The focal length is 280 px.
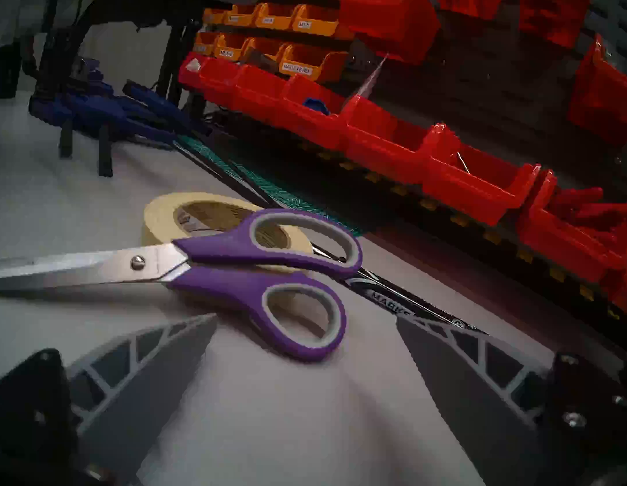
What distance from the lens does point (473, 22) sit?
0.370 m

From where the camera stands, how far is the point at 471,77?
1.284ft

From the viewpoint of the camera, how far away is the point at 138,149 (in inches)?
13.74

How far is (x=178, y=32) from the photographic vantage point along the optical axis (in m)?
0.545

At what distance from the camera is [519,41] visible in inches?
13.46

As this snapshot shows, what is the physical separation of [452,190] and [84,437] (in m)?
0.311

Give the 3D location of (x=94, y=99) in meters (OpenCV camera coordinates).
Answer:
(-0.302, -0.199, 0.331)

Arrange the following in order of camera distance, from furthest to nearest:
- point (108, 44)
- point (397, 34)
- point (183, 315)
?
point (108, 44), point (397, 34), point (183, 315)

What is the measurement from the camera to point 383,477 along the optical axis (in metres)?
0.097

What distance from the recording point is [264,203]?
321 millimetres

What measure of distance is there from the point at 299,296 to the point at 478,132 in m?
0.395

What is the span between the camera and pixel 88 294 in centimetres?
12.1

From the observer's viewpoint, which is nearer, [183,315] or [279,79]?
[183,315]

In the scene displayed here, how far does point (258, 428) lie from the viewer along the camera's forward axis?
0.099 meters

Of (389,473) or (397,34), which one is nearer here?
(389,473)

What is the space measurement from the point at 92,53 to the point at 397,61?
213.9 centimetres

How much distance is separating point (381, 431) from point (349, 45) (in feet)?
1.910

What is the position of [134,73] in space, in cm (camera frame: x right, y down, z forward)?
(-96.2, -91.7, 132.9)

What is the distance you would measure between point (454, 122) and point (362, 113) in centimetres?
18.8

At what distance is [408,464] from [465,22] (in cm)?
55.0

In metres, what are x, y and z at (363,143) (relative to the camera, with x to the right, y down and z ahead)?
(0.057, -0.112, 0.313)

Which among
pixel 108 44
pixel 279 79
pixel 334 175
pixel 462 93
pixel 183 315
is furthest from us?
pixel 108 44
